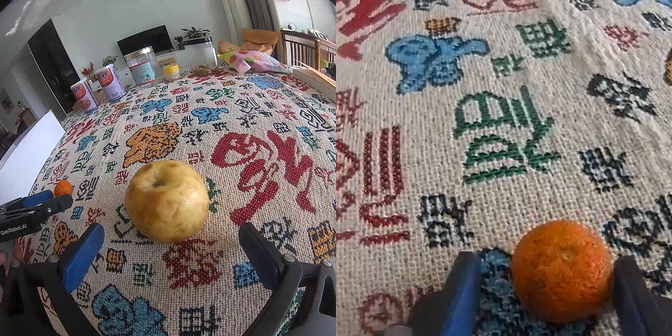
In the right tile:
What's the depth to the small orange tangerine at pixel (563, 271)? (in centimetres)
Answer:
Roughly 10.4 centimetres.
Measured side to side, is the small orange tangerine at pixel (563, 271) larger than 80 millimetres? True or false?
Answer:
False.
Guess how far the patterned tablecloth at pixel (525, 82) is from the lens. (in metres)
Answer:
It's 0.188 metres away.
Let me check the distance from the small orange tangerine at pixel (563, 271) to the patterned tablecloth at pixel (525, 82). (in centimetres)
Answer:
Just about 11.2 centimetres.
